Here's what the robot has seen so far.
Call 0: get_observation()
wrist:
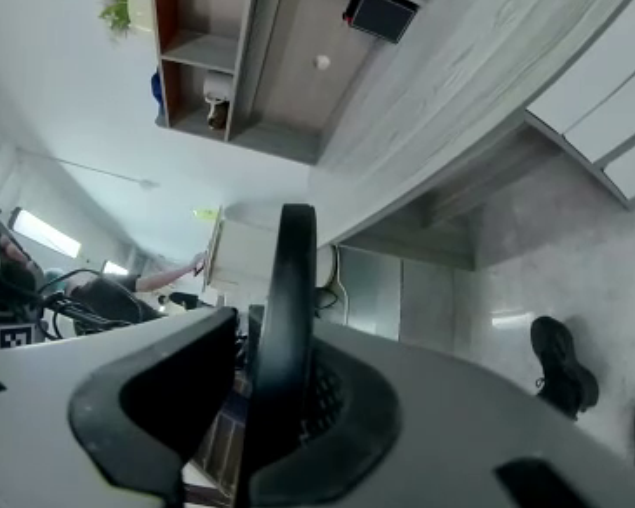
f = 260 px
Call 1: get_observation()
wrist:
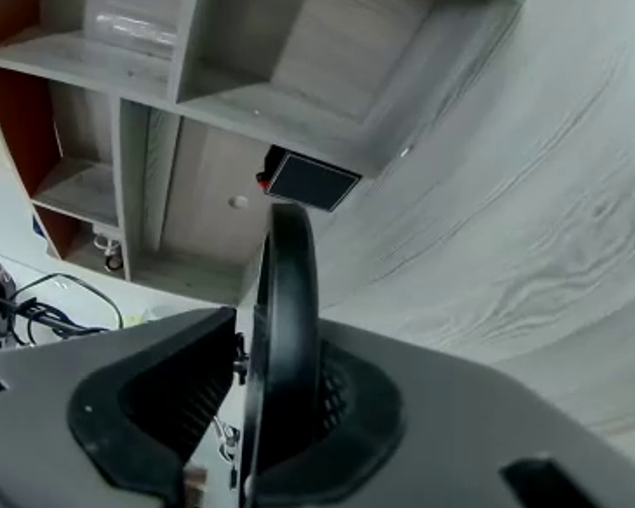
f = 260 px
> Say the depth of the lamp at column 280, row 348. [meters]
About 0.078 m
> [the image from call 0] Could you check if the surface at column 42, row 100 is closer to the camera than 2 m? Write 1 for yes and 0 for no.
1
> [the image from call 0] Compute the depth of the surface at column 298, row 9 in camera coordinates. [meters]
About 0.474 m
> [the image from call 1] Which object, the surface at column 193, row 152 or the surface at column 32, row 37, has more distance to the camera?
The surface at column 193, row 152
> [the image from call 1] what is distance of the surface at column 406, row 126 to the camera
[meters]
About 0.303 m
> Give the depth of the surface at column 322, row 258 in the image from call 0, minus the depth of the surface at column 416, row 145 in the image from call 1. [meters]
1.233 m
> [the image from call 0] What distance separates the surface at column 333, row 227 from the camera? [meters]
About 0.700 m
